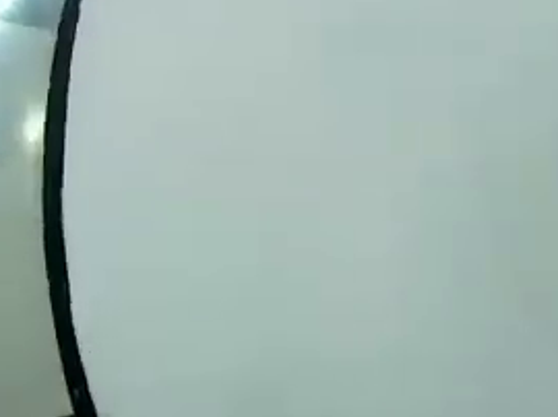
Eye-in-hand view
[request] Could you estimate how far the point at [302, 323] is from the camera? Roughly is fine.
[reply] 46 centimeters
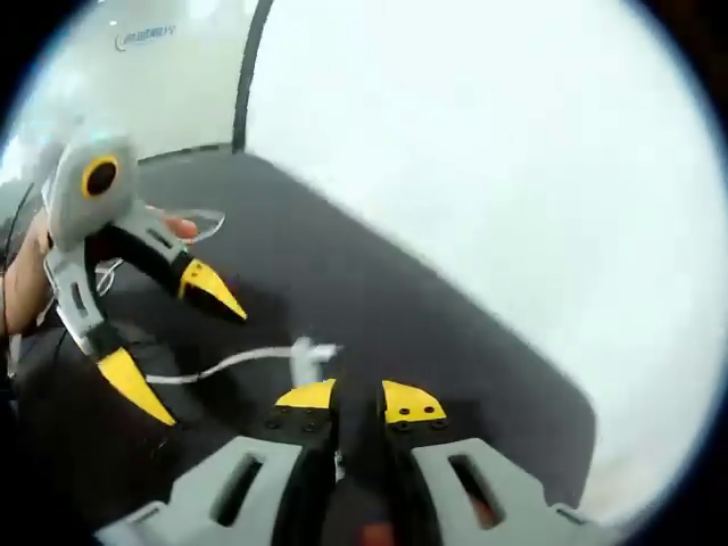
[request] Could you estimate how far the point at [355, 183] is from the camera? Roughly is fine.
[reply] 43 centimeters
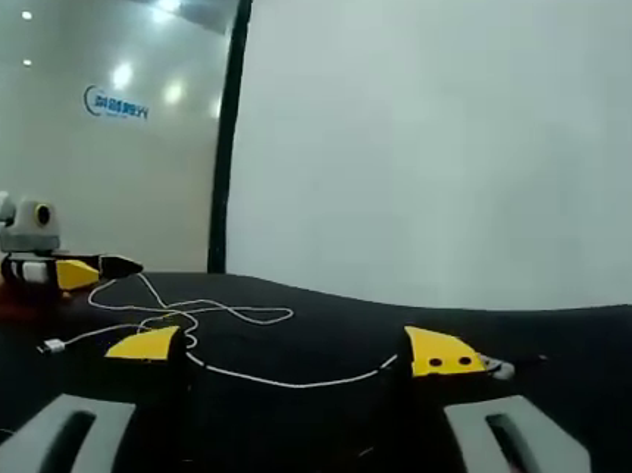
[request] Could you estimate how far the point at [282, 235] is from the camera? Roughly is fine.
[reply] 89 centimeters
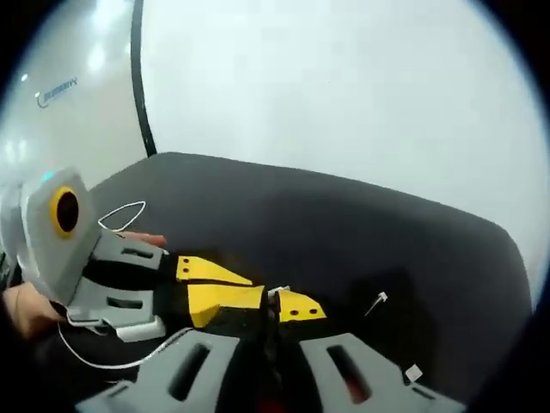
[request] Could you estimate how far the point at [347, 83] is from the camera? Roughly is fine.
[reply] 20 centimeters
